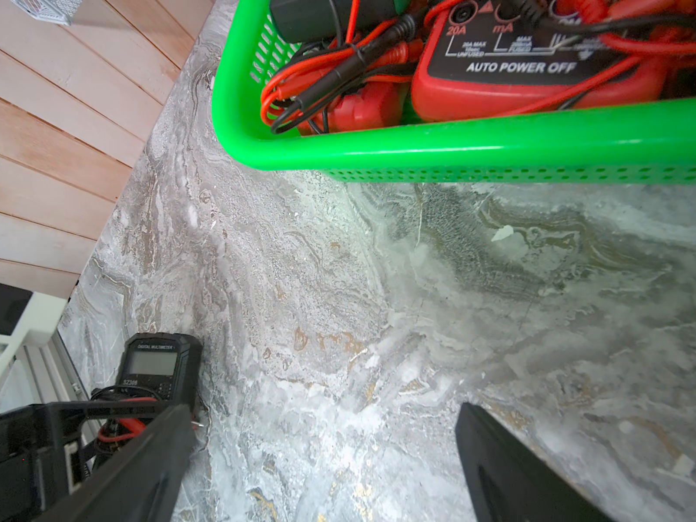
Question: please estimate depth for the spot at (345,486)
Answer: Relative to the camera, the spot at (345,486) sits at a depth of 191 mm.

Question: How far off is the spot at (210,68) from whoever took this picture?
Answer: Measured from the camera, the spot at (210,68) is 384 mm away.

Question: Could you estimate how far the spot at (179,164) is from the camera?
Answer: In this image, the depth of the spot at (179,164) is roughly 365 mm.

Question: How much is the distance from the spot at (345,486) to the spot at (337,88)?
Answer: The spot at (345,486) and the spot at (337,88) sit about 222 mm from each other.

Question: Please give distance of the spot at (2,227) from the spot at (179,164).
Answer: Measured in 3D, the distance from the spot at (2,227) to the spot at (179,164) is 281 mm.

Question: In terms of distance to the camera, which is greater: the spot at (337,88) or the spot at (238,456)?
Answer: Between the spot at (337,88) and the spot at (238,456), the more distant from the lens is the spot at (238,456).

